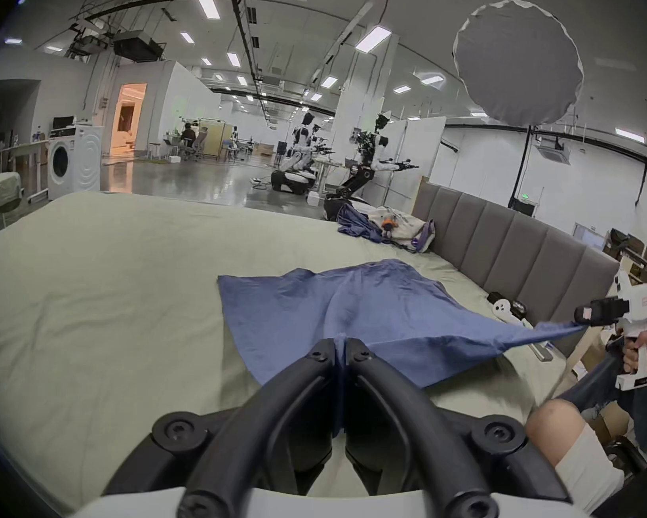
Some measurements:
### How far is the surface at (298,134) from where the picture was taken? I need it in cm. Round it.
About 368 cm.

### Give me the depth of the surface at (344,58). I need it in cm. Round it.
Approximately 493 cm.

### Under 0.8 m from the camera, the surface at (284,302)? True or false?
true

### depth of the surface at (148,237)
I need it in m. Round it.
It's about 0.55 m away.

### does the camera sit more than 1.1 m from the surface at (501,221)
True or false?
false

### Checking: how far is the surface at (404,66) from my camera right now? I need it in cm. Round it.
Close to 502 cm.

